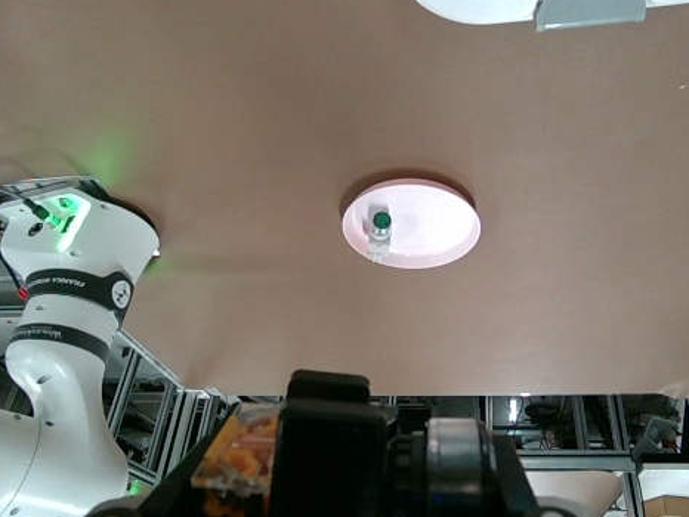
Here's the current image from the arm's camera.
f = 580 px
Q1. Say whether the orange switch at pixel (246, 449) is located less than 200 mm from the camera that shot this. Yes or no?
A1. Yes.

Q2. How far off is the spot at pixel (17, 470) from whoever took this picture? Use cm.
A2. Maybe 60.3 cm.

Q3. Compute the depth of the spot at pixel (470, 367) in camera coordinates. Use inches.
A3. Maybe 45.4 in.

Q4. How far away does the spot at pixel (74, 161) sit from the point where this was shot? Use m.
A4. About 0.740 m.

